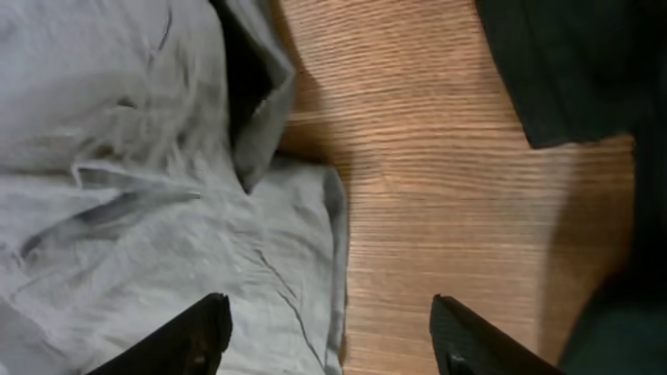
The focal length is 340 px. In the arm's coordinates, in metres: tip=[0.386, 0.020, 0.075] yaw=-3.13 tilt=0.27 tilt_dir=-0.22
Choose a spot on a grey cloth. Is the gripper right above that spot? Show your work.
Grey cloth: pixel (98, 86)
Spot straight below the gripper: (376, 196)
Gap right in the picture ≈ -0.163 m
Gap up in the picture ≈ 0.051 m
Picture right, in the arm's axes = (cos(yaw), sin(yaw)) = (cos(-3.13), sin(-3.13)) = (-1.000, -0.012)
Picture up, in the arm's axes = (-sin(yaw), cos(yaw)) = (0.012, -1.000)
Move = gap right × picture right + gap up × picture up = -0.163 × (-1.000, -0.012) + 0.051 × (0.012, -1.000) = (0.164, -0.049) m
Goal = tip + move = (0.386, 0.020) + (0.164, -0.049) = (0.550, -0.029) m
Distance to move = √(0.164² + (-0.049)²) = 0.171 m
Lined up (within 0.02 m)? 0.171 ≥ 0.02, so no
